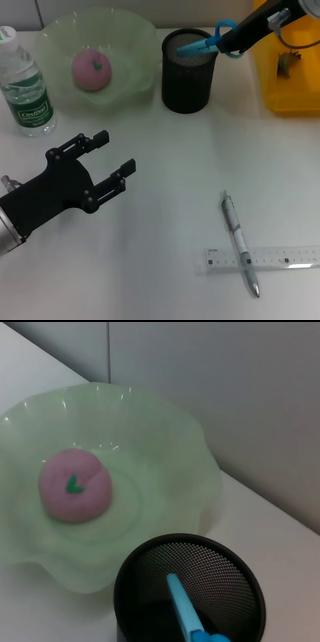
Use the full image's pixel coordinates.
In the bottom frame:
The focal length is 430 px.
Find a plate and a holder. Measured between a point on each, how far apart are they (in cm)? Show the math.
Plate: at (6, 463), depth ≈ 40.1 cm
Holder: at (145, 577), depth ≈ 28.9 cm
Difference across the image ≈ 14.2 cm
Depth difference = 40.1 − 28.9 = 11.2 cm
Distance = √(difference across the image² + depth difference²) = √(14.2² + 11.2²) = 18.1 cm
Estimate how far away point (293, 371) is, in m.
0.318
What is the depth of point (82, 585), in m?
0.306
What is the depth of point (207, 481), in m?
0.370
